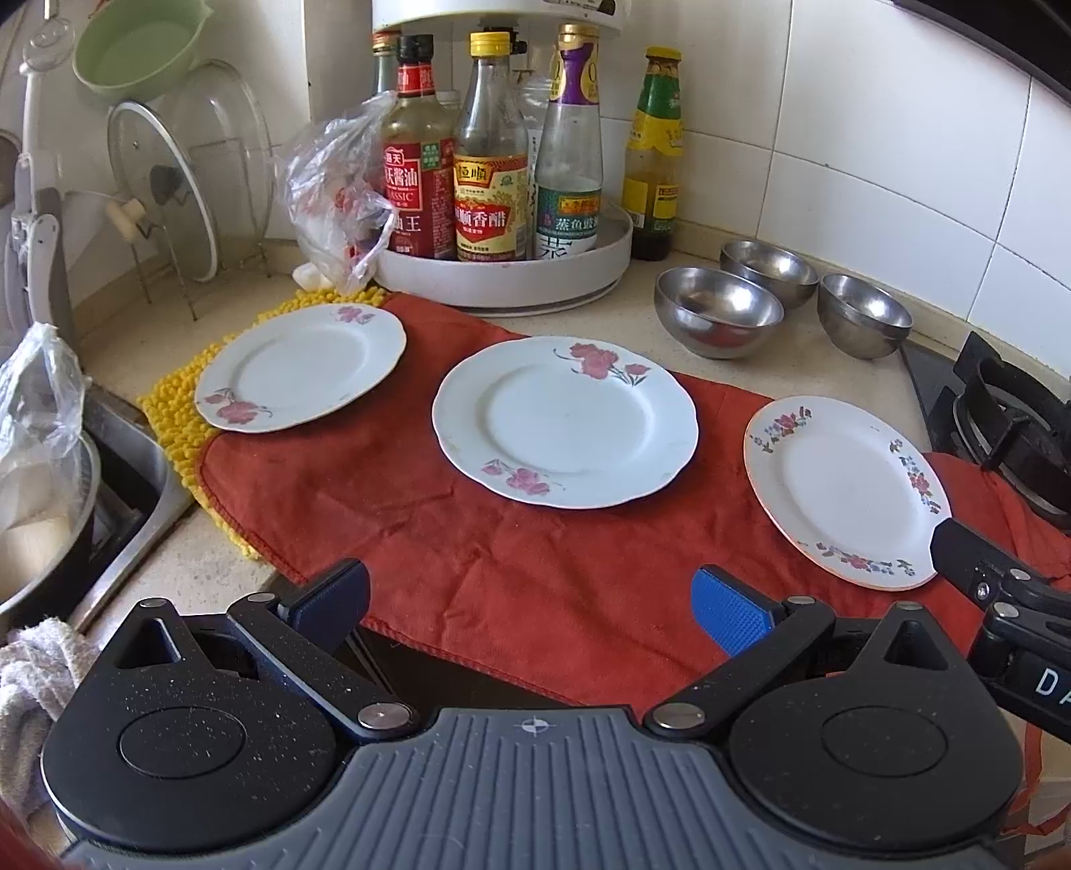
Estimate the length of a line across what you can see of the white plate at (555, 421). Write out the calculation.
Real span ≈ 17.4 cm
Edge pixels: (432, 412), (697, 432)
Span in pixels = √((697 − 432)² + (432 − 412)²) = 266 px
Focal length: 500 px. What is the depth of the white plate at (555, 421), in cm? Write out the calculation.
Distance from the camera = focal length × real span / span in pixels = 500 × 17.4 / 266 = 32.7 cm
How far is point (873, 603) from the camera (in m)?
0.234
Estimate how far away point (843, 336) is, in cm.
42.2
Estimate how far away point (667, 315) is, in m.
0.388
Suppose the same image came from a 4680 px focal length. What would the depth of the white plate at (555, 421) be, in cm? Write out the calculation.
Distance from the camera = focal length × real span / span in pixels = 4680 × 17.4 / 266 = 306.1 cm
